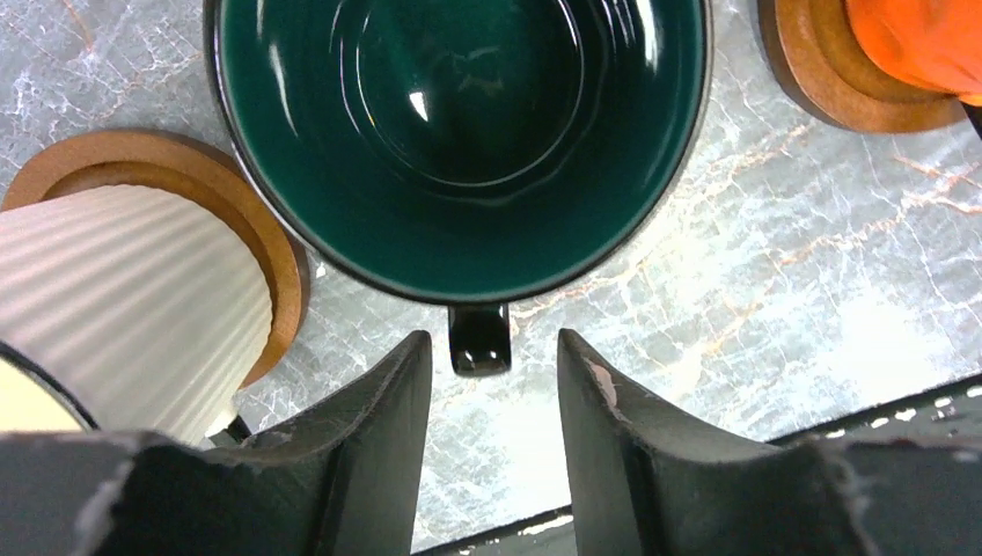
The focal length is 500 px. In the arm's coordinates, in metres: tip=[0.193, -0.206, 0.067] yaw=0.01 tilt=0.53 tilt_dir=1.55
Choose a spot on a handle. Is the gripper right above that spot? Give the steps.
Handle: at (477, 338)
Spot straight below the gripper: (492, 342)
Offset right in the image ≈ -0.004 m
Offset up in the image ≈ 0.010 m
Image right, in the arm's axes = (cos(yaw), sin(yaw)) = (cos(0.01), sin(0.01)) = (1.000, 0.010)
Image up, in the arm's axes = (-sin(yaw), cos(yaw)) = (-0.010, 1.000)
Move = offset right × image right + offset up × image up = -0.004 × (1.000, 0.010) + 0.010 × (-0.010, 1.000) = (-0.004, 0.010) m
Goal = tip + move = (0.193, -0.206) + (-0.004, 0.010) = (0.189, -0.196) m
Length of the move = √((-0.004)² + 0.010²) = 0.011 m
Lined up (within 0.02 m)? 0.011 < 0.02, so yes
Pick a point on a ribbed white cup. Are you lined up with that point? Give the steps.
Ribbed white cup: at (117, 301)
Spot straight below the gripper: (492, 342)
Offset right in the image ≈ -0.093 m
Offset up in the image ≈ 0.022 m
Image right, in the arm's axes = (cos(yaw), sin(yaw)) = (cos(0.01), sin(0.01)) = (1.000, 0.010)
Image up, in the arm's axes = (-sin(yaw), cos(yaw)) = (-0.010, 1.000)
Move = offset right × image right + offset up × image up = -0.093 × (1.000, 0.010) + 0.022 × (-0.010, 1.000) = (-0.093, 0.021) m
Goal = tip + move = (0.193, -0.206) + (-0.093, 0.021) = (0.100, -0.185) m
Length of the move = √((-0.093)² + 0.021²) = 0.095 m
Lined up (within 0.02 m)? 0.095 ≥ 0.02, so no
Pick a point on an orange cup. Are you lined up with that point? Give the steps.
Orange cup: at (915, 39)
Spot straight below the gripper: (492, 342)
Offset right in the image ≈ 0.119 m
Offset up in the image ≈ 0.083 m
Image right, in the arm's axes = (cos(yaw), sin(yaw)) = (cos(0.01), sin(0.01)) = (1.000, 0.010)
Image up, in the arm's axes = (-sin(yaw), cos(yaw)) = (-0.010, 1.000)
Move = offset right × image right + offset up × image up = 0.119 × (1.000, 0.010) + 0.083 × (-0.010, 1.000) = (0.118, 0.084) m
Goal = tip + move = (0.193, -0.206) + (0.118, 0.084) = (0.311, -0.122) m
Length of the move = √(0.118² + 0.084²) = 0.145 m
Lined up (within 0.02 m)? 0.145 ≥ 0.02, so no
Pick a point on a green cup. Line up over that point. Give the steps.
Green cup: at (463, 129)
Spot straight below the gripper: (492, 342)
Offset right in the image ≈ -0.008 m
Offset up in the image ≈ 0.058 m
Image right, in the arm's axes = (cos(yaw), sin(yaw)) = (cos(0.01), sin(0.01)) = (1.000, 0.010)
Image up, in the arm's axes = (-sin(yaw), cos(yaw)) = (-0.010, 1.000)
Move = offset right × image right + offset up × image up = -0.008 × (1.000, 0.010) + 0.058 × (-0.010, 1.000) = (-0.009, 0.058) m
Goal = tip + move = (0.193, -0.206) + (-0.009, 0.058) = (0.184, -0.148) m
Length of the move = √((-0.009)² + 0.058²) = 0.059 m
Already lined up (within 0.02 m)? 0.059 ≥ 0.02, so no
